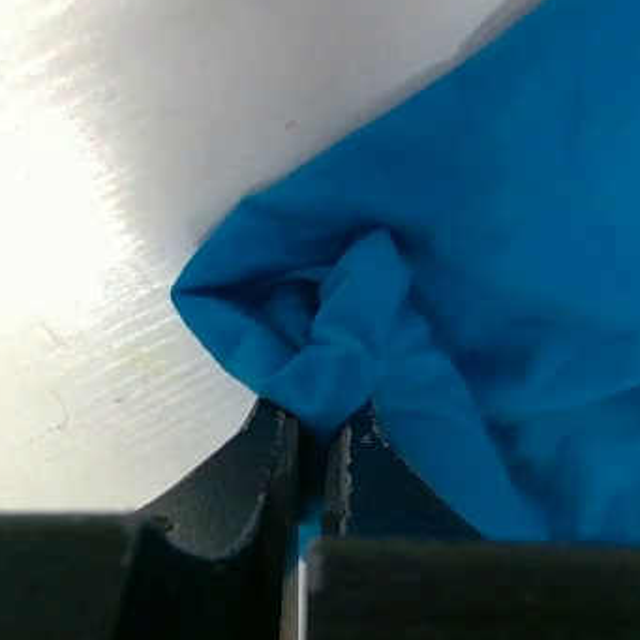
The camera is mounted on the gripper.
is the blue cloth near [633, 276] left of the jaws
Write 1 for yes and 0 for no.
0
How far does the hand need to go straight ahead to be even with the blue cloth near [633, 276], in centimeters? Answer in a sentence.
The approach depth from the fingertips to the blue cloth near [633, 276] is about 3.0 cm.
